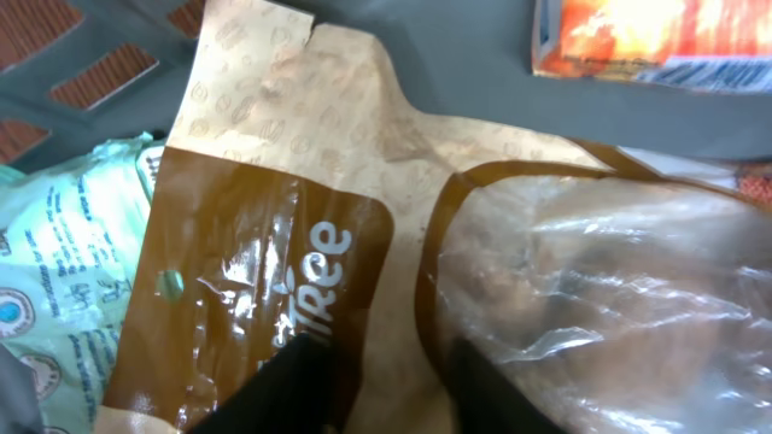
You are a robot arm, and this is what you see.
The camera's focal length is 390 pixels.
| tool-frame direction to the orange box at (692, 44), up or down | up |
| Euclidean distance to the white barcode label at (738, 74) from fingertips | 11.8cm |
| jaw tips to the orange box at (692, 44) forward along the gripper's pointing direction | 3.3cm |
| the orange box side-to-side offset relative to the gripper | right by 7.5cm |
